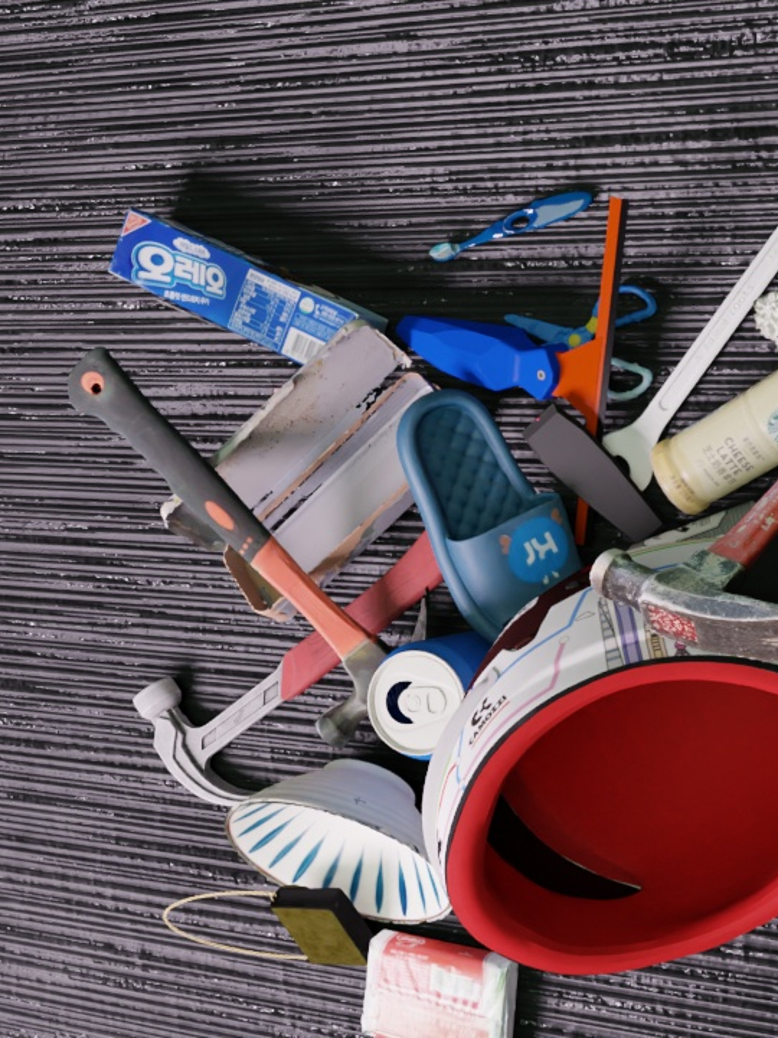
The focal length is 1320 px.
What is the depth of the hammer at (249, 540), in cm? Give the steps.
Opposite edges: (90, 350), (365, 717)
Physical span across the line of sight ~ 33.2 cm
Span in the image = sqrt((365 - 90)**2 + (717 - 350)**2) = 459 px
Distance = focal length * physical span / span in the image = 1320 * 33.2 / 459 = 95.5 cm
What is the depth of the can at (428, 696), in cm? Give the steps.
Opposite edges: (471, 631), (401, 754)
Physical span across the line of sight ~ 9.9 cm
Span in the image = sqrt((471 - 401)**2 + (754 - 631)**2) = 142 px
Distance = focal length * physical span / span in the image = 1320 * 9.9 / 142 = 92.0 cm
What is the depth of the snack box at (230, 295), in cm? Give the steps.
Opposite edges: (128, 211), (385, 327)
Physical span across the line of sight ~ 22.1 cm
Span in the image = sqrt((385 - 128)**2 + (327 - 211)**2) = 282 px
Distance = focal length * physical span / span in the image = 1320 * 22.1 / 282 = 103.4 cm
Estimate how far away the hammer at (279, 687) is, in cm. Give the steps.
Opposite edges: (153, 740), (441, 581)
Physical span across the line of sight ~ 25.6 cm
Span in the image = sqrt((441 - 153)**2 + (740 - 581)**2) = 329 px
Distance = focal length * physical span / span in the image = 1320 * 25.6 / 329 = 102.7 cm
